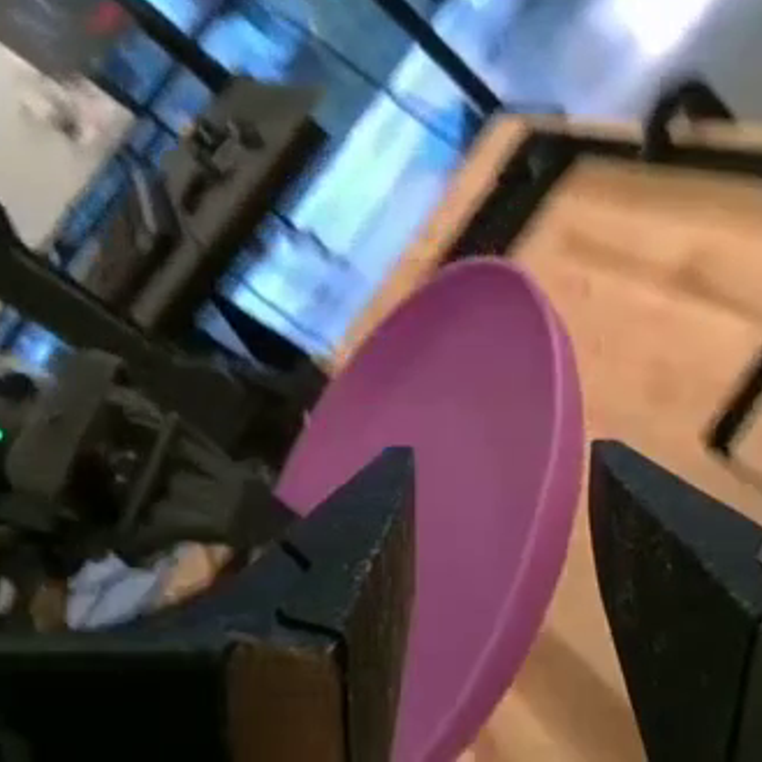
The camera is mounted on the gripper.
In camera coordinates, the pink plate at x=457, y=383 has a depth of 29 centimetres.
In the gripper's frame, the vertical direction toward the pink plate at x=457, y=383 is down.
